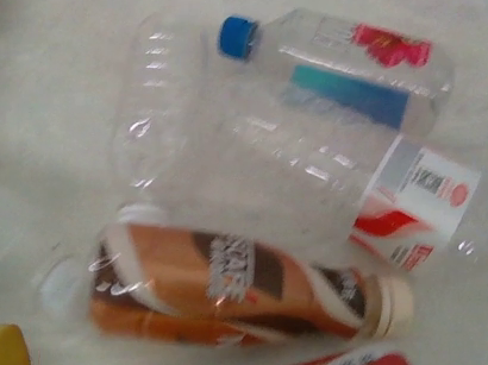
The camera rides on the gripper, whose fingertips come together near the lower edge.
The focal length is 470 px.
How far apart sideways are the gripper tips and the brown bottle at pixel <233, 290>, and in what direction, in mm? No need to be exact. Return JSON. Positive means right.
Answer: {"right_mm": -10}
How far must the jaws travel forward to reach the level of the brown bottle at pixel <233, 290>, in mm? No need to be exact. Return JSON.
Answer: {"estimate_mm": 105}
